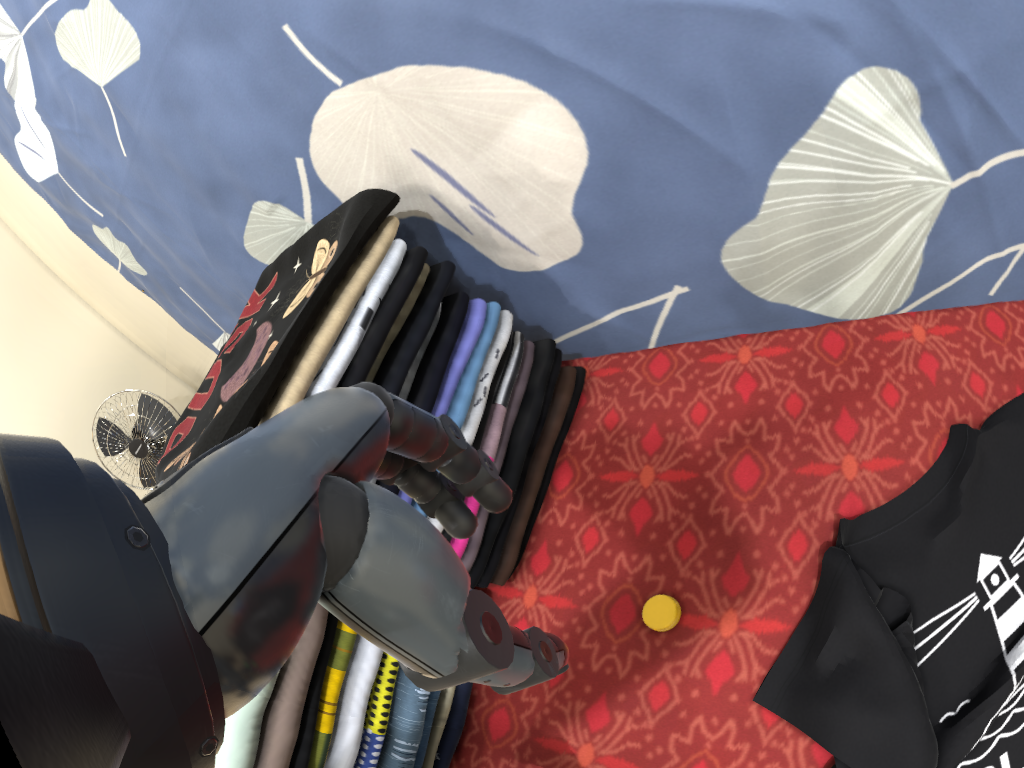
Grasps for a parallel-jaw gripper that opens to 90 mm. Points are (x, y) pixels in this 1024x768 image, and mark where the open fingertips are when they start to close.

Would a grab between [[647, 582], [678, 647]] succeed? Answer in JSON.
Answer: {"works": true}

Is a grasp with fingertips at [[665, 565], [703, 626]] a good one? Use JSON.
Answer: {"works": false, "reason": "slips"}

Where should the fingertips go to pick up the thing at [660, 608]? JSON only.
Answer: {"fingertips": [[648, 640], [677, 586]]}

